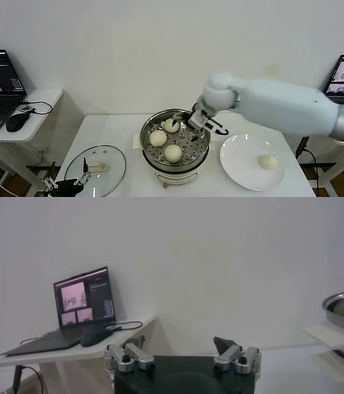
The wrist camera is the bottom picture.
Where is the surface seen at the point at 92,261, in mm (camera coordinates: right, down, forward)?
(-388, -165, 845)

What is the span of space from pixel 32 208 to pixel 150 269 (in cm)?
75.1

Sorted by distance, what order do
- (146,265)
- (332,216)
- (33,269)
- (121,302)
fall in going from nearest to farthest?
(332,216) → (146,265) → (121,302) → (33,269)

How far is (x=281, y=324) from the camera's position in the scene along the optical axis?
2.031ft

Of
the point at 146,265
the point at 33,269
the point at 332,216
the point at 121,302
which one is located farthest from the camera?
the point at 33,269

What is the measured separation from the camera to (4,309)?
1.125m

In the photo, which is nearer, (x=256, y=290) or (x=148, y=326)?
(x=256, y=290)

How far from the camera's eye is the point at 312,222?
1.811ft

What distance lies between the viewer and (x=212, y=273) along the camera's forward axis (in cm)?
67.4

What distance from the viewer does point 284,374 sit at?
495mm

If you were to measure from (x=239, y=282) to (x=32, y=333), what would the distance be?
1.213 m

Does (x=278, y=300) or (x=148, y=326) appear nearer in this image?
(x=278, y=300)

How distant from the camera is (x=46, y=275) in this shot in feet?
3.132

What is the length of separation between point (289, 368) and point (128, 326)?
53.0cm

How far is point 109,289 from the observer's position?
80.1 cm

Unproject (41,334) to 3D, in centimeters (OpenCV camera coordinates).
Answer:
(-77.5, 22.5, 103.7)

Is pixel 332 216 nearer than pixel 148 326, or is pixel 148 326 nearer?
pixel 332 216

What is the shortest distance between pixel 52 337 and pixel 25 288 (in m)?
0.485

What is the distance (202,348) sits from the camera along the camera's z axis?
0.725m

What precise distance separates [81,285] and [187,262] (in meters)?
0.529

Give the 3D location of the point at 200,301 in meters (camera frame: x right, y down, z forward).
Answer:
(0.111, 0.021, 0.703)

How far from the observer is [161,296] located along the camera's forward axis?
2.471 feet

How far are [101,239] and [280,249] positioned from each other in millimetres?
735
